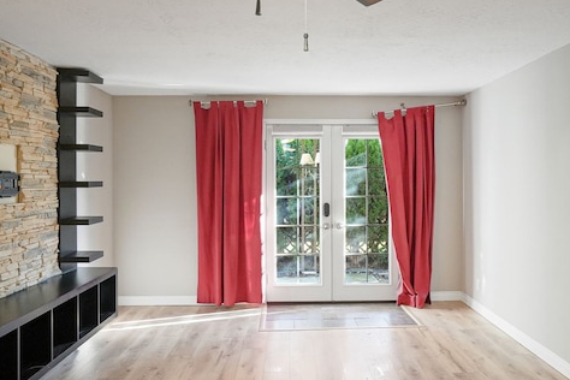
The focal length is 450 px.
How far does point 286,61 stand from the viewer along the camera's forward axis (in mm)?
3661

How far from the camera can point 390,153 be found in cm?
500

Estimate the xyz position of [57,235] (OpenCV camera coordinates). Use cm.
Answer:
(-193, 38, 389)

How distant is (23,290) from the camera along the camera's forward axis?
3.37 m

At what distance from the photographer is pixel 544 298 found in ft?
11.4

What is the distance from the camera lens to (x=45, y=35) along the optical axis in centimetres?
306

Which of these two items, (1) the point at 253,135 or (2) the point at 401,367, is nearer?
(2) the point at 401,367

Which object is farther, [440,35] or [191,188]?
[191,188]

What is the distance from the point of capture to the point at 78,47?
3.33 metres

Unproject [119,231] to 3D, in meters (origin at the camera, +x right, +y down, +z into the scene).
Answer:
(-1.87, 0.47, 5.17)

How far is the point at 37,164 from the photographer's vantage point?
3.64 metres

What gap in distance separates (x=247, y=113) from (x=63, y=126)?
6.04 ft

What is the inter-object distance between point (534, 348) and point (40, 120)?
4401mm

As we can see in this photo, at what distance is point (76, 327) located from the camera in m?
3.42

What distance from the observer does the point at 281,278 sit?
522 centimetres

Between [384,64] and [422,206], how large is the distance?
1.92m

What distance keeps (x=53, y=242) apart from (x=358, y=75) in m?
3.01

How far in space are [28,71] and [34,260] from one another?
1.45m

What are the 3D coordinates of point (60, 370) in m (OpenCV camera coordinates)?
(-1.69, 1.36, 3.48)

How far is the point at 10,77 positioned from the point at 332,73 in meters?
2.52

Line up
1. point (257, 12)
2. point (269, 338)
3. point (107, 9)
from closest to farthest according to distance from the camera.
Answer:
point (257, 12), point (107, 9), point (269, 338)

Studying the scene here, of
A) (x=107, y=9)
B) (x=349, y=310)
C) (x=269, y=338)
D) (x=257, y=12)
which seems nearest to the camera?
(x=257, y=12)

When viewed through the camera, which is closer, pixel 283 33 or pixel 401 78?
pixel 283 33
